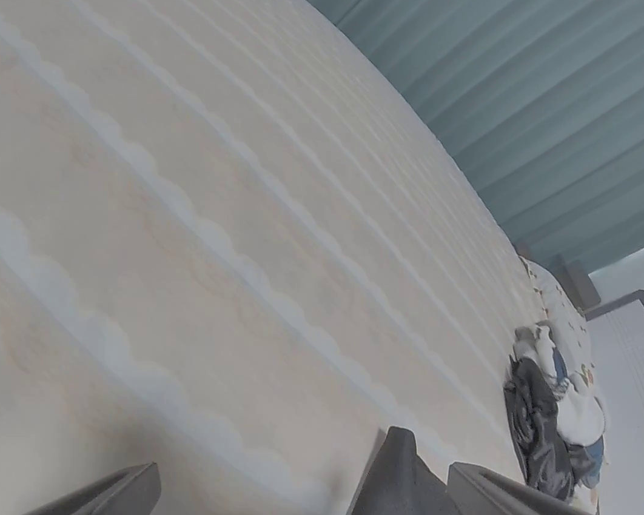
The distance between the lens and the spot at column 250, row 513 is 9.4 centimetres.
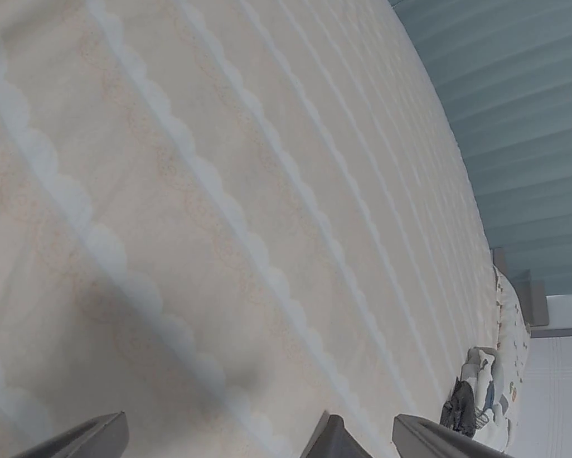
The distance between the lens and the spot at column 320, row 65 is 32.2 centimetres.
